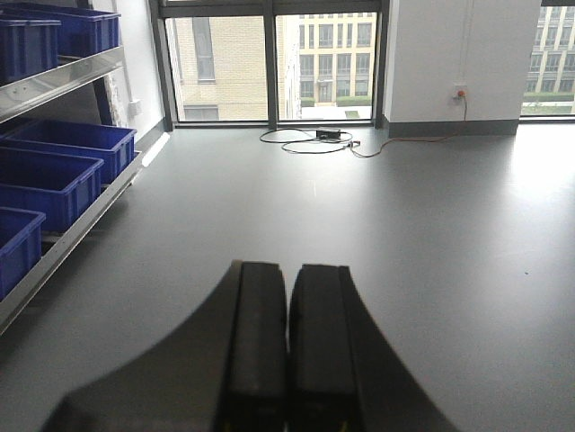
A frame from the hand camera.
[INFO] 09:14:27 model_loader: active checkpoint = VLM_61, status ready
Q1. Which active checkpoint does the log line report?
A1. VLM_61

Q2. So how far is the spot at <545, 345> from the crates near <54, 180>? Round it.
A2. Best guess: 6 ft.

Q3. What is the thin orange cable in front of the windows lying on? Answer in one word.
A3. Floor

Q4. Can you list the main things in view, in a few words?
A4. Blue bins, metal rack, windows, cable, grey floor, black gripper

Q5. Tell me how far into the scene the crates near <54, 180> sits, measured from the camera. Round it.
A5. 6 ft or so.

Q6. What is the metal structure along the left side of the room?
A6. It is a metal rack with shelves for holding containers.

